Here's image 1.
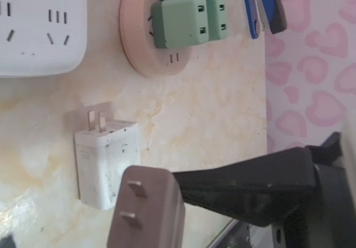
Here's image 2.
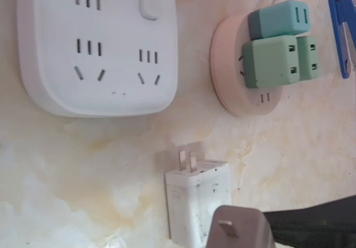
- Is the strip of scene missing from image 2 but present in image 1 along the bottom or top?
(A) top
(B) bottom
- (B) bottom
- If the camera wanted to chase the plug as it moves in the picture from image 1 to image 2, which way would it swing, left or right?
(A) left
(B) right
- (B) right
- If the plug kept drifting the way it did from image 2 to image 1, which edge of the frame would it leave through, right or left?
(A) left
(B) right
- (A) left
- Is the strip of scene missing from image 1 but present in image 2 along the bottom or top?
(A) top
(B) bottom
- (A) top
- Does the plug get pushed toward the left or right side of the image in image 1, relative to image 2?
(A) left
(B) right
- (A) left
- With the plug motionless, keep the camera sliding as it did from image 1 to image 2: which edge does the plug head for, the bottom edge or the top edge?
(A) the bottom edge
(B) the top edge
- (A) the bottom edge
